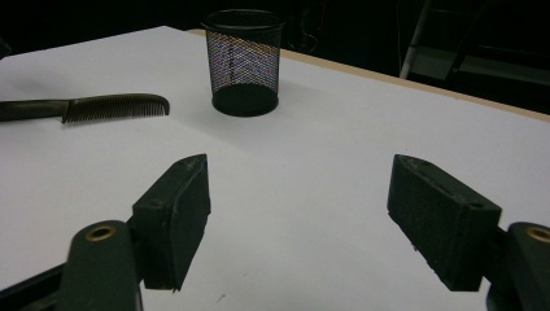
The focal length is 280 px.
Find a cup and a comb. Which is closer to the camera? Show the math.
Cup: at (243, 30), depth ≈ 26.6 cm
Comb: at (119, 106), depth ≈ 31.8 cm
Comparison: 26.6 < 31.8
Closer: cup
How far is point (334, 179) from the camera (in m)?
0.246
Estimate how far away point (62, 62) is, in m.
0.430
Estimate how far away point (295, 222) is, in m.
0.207
